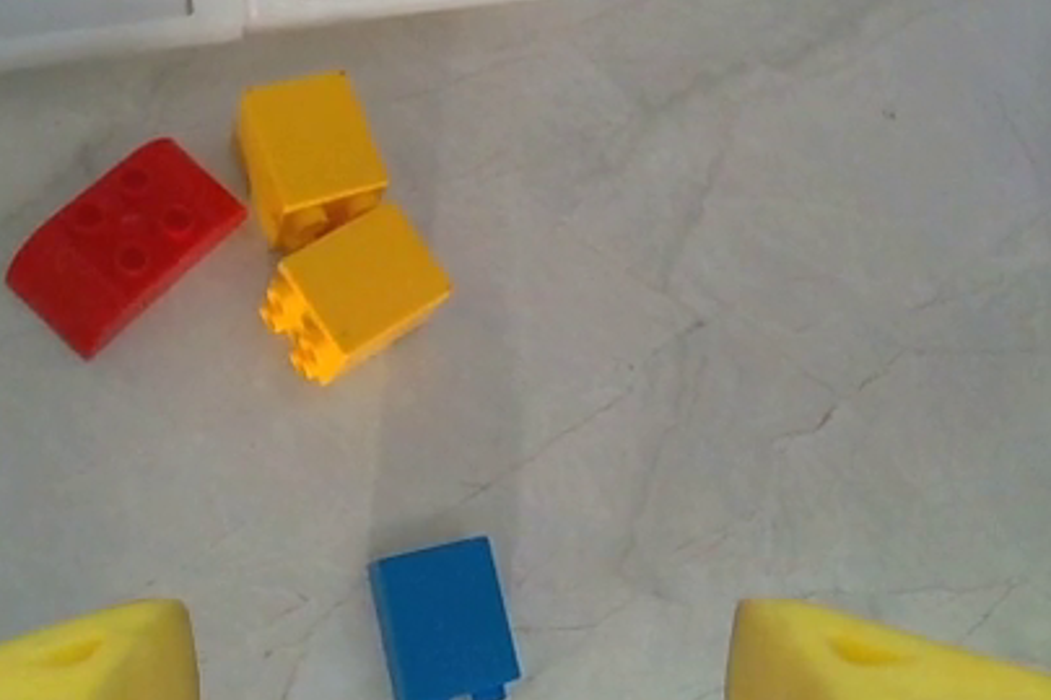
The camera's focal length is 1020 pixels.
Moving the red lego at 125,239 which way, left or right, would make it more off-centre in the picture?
Left
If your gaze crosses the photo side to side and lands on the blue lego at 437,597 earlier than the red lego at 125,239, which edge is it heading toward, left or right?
Left
